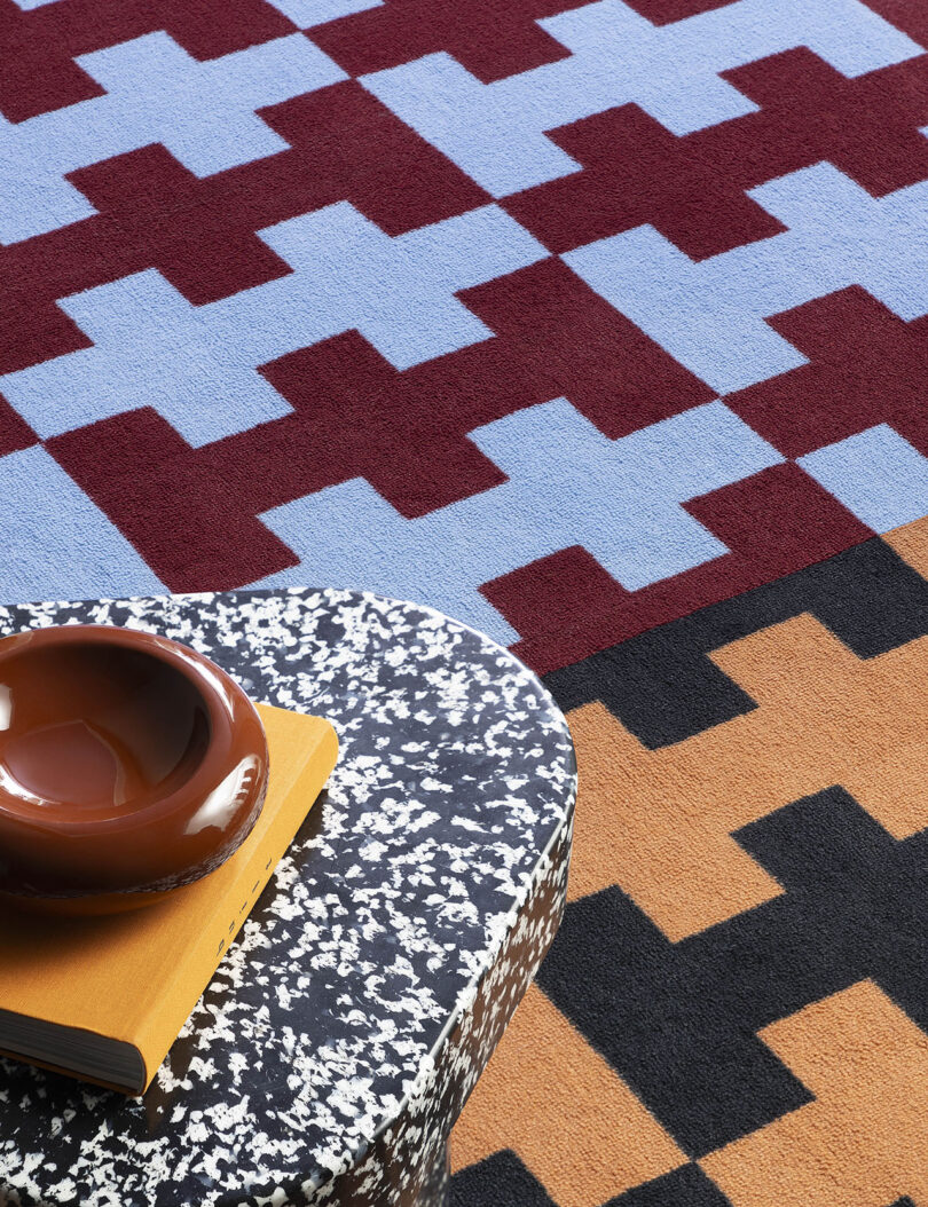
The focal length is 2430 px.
<question>Give me the depth of the book spine. (in millimetres)</question>
<answer>1197</answer>
